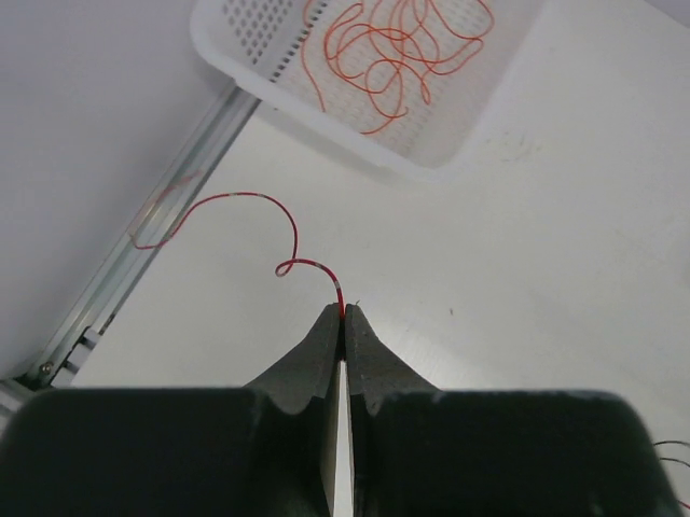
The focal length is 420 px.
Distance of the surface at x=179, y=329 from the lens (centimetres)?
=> Its depth is about 44.1 cm.
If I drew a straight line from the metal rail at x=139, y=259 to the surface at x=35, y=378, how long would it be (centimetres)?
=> ~17.3 cm
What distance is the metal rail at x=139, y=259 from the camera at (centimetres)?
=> The depth is 46.2 cm.
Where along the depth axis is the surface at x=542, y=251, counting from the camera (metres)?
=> 0.450 m or so.
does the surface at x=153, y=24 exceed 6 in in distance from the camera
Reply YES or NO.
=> YES
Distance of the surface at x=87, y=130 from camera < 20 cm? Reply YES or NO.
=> NO
